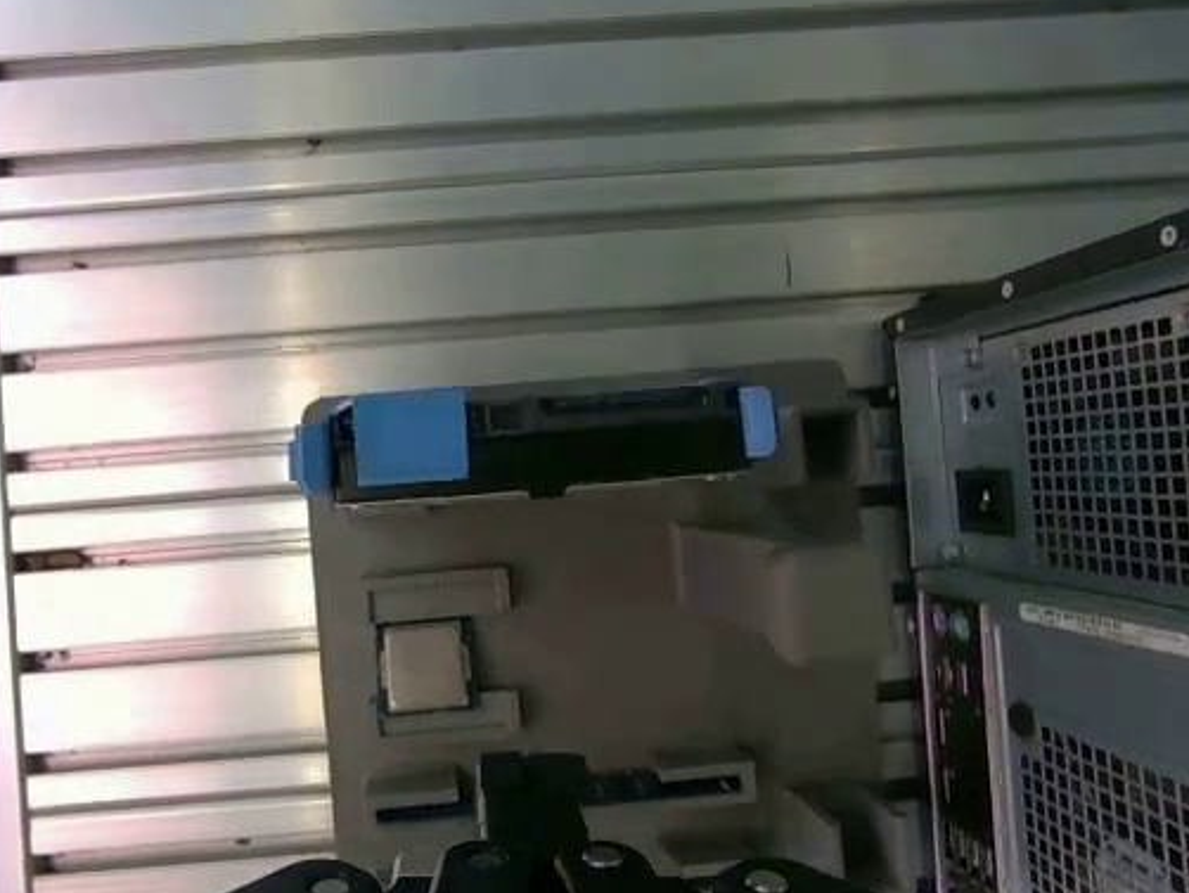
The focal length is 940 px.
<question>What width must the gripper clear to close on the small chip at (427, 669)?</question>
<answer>My estimate is 3.2 cm.</answer>
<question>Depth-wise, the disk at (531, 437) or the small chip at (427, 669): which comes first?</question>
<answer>I'd say the disk.</answer>
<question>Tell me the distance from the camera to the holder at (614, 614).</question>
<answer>It's roughly 37.0 cm from the lens.</answer>
